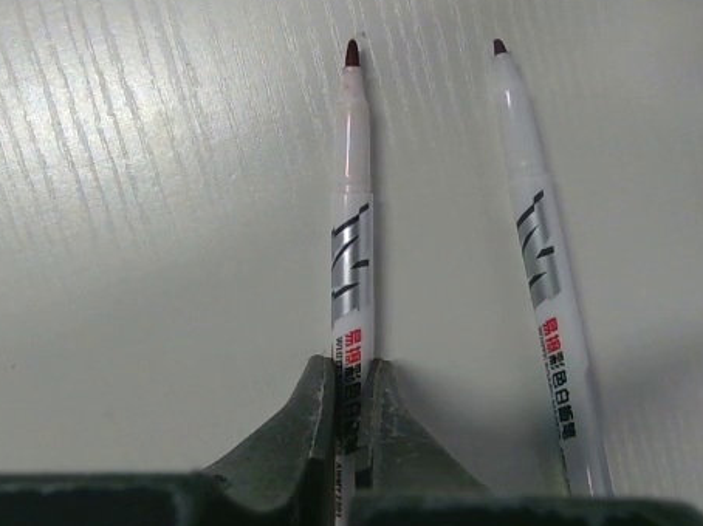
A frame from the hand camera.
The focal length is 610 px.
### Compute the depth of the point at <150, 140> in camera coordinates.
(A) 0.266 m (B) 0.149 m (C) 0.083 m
B

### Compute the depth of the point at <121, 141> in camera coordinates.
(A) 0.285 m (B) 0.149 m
B

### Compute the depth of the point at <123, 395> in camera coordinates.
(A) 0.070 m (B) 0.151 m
B

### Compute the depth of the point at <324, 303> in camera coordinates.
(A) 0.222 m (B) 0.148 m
B

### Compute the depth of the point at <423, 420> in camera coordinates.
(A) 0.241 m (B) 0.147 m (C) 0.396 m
B

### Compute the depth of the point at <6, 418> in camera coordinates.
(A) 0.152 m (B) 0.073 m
A

